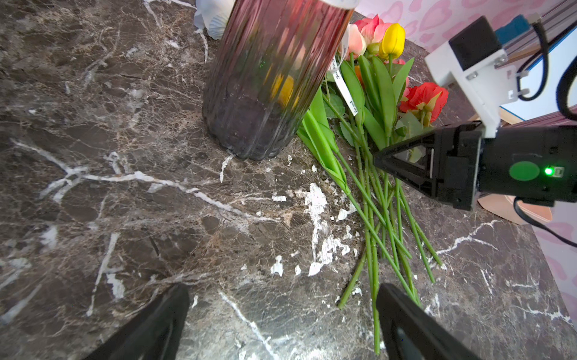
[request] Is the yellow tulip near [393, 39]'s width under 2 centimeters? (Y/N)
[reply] N.
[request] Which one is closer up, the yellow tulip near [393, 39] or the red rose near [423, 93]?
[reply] The yellow tulip.
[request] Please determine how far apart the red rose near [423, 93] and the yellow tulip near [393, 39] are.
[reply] ~13.6 centimeters.
